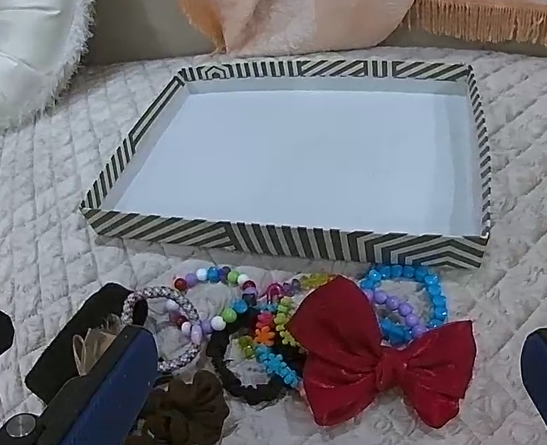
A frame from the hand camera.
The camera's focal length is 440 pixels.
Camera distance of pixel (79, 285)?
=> around 13.7 inches
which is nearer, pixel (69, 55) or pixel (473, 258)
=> pixel (473, 258)
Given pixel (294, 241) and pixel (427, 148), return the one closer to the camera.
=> pixel (294, 241)
